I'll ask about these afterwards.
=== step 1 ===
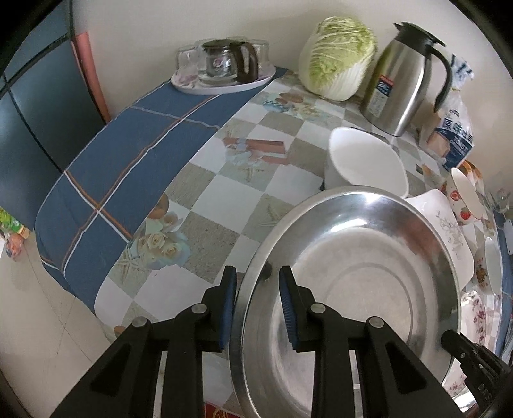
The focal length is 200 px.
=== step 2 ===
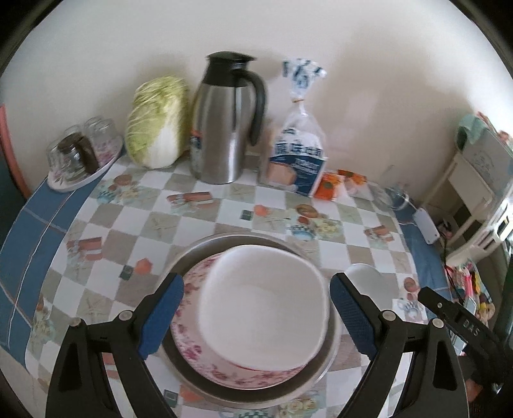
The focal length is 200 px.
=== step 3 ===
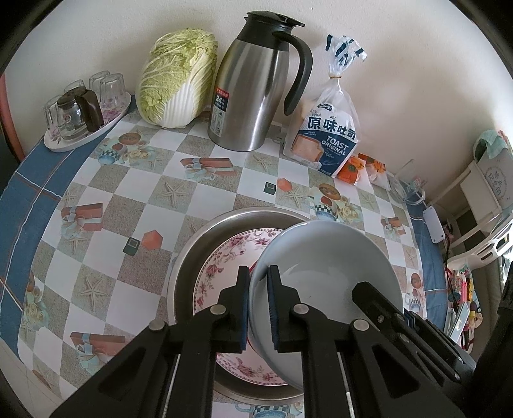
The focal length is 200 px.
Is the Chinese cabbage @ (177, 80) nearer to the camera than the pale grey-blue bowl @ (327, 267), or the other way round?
pale grey-blue bowl

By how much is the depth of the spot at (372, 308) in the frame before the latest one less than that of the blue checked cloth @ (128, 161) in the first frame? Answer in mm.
186

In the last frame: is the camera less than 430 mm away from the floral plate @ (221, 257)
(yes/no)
Yes

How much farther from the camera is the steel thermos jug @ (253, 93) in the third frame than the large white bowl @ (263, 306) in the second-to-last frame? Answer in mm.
93

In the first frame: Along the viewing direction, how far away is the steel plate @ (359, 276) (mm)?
145

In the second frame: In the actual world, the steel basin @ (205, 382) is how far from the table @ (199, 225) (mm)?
257

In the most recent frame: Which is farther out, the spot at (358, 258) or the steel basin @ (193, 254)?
steel basin @ (193, 254)

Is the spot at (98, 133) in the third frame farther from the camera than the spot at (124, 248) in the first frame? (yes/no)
Yes

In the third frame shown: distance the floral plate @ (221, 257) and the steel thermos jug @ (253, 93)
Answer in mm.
262

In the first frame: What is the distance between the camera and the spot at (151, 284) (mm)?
179

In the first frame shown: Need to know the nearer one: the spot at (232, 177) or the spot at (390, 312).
spot at (390, 312)

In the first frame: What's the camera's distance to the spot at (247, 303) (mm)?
102

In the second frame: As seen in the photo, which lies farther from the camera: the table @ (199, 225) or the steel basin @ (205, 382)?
table

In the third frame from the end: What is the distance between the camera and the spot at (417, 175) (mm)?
274

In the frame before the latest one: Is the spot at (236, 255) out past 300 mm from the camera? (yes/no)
No

